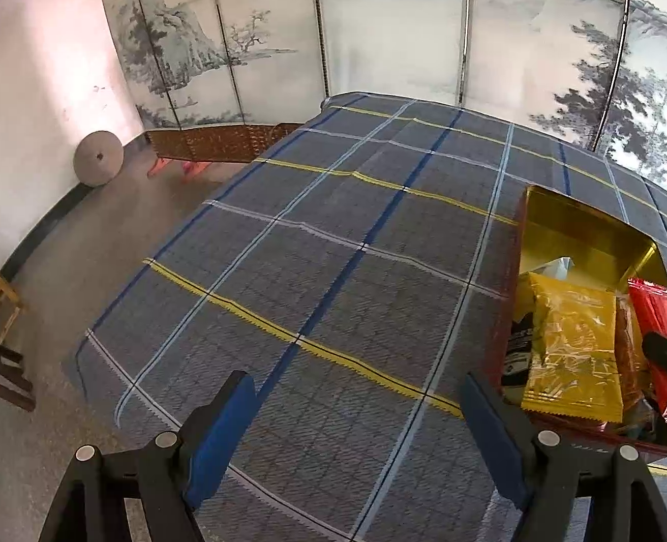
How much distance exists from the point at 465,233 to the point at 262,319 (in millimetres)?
210

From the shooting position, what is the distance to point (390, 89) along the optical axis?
98.3cm

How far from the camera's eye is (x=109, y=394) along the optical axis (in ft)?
0.681

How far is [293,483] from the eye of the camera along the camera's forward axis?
6.34 inches

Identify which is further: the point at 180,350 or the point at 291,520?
the point at 180,350

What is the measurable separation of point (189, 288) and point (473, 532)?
1.001ft

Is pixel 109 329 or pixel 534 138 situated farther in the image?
pixel 534 138

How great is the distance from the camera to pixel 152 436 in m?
0.184

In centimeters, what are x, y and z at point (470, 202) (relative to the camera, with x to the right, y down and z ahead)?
(15.4, -8.1, 32.7)

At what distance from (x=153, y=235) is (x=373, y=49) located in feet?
4.413

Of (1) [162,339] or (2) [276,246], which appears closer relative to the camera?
(1) [162,339]

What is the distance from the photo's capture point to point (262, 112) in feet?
4.216

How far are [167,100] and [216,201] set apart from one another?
1.603m

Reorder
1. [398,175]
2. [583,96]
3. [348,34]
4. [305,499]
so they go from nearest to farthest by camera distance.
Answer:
[305,499] → [398,175] → [583,96] → [348,34]

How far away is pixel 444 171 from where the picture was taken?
372 millimetres

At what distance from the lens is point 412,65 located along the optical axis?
883 millimetres

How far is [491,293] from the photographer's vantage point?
243 millimetres

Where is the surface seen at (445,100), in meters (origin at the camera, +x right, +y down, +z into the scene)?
(0.377, -0.607, 0.933)

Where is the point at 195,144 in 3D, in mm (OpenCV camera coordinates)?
(-820, -755, 1623)

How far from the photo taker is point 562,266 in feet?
0.624

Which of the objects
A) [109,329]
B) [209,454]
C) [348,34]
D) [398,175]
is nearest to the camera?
[209,454]

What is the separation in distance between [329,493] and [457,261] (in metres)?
0.219

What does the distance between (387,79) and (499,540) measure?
119.8 cm
